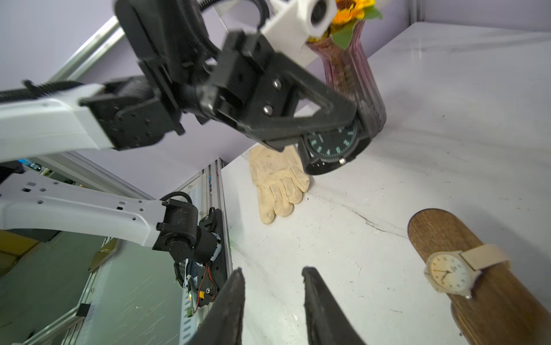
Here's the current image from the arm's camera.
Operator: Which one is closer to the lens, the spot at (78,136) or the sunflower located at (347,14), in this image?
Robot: The spot at (78,136)
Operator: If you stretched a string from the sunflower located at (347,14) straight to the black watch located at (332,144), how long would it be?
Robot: 190 millimetres
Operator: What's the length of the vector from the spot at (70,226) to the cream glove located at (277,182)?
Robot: 361 millimetres
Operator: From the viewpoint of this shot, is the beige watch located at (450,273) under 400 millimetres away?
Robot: Yes
